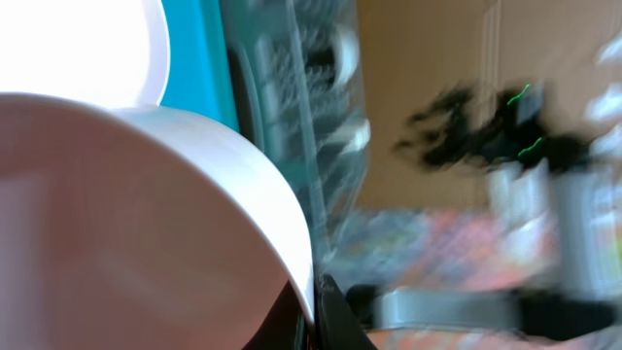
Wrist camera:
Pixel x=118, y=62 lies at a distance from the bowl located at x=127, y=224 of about eighteen centimetres.
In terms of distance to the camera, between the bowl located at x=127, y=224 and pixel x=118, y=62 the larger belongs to pixel x=118, y=62.
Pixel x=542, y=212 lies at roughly forty-eight centimetres from the camera.
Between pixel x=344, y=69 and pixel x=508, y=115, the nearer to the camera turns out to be pixel x=508, y=115.
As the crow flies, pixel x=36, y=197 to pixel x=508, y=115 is fifty-seven centimetres.
